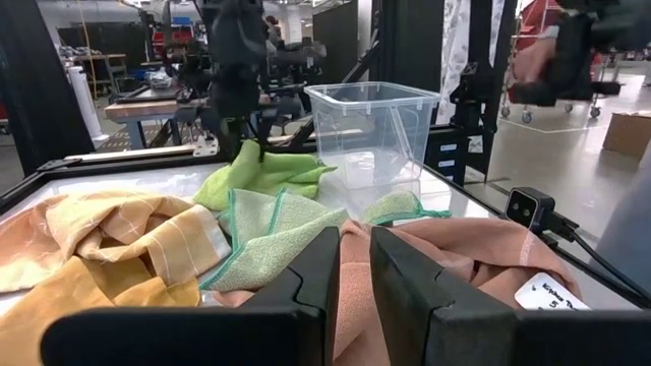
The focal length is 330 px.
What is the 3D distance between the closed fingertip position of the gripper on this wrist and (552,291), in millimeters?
279

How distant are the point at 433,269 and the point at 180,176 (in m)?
0.679

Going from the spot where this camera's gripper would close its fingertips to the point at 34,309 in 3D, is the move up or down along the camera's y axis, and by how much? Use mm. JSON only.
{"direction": "down", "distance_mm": 83}

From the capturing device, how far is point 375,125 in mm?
529

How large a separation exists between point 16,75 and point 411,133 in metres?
3.471

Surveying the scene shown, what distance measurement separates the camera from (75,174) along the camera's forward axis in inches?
26.71

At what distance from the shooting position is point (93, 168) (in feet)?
2.279

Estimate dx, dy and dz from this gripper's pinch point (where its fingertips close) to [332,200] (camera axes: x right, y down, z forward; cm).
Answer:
(-0.3, 0.5, 43.6)

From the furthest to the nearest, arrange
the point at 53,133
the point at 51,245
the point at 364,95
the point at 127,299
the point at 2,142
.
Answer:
1. the point at 2,142
2. the point at 53,133
3. the point at 364,95
4. the point at 51,245
5. the point at 127,299

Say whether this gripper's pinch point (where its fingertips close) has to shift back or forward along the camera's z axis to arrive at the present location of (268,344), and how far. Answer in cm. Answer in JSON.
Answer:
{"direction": "back", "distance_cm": 7.5}

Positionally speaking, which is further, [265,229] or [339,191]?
[339,191]

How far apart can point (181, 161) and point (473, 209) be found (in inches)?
23.38

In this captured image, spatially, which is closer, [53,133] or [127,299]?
[127,299]

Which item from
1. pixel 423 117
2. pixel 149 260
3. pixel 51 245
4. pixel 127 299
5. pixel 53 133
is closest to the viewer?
pixel 127 299

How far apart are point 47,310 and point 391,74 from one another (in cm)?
71.4

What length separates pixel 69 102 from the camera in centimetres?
301.5

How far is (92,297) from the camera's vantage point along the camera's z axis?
0.985 ft

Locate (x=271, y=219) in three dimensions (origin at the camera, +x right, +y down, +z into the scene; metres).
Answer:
(-0.068, 0.039, 0.392)

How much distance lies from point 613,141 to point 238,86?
4.723m

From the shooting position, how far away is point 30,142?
9.285 feet

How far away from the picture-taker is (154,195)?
16.43 inches

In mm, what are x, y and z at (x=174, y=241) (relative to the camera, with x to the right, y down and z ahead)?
(-169, 61, 361)

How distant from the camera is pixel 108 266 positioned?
0.350m

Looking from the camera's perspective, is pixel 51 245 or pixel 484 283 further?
pixel 51 245

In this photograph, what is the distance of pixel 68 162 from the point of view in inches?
28.41

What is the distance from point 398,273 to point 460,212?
45.0 cm

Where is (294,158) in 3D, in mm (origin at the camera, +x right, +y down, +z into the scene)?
(-58, -48, 573)
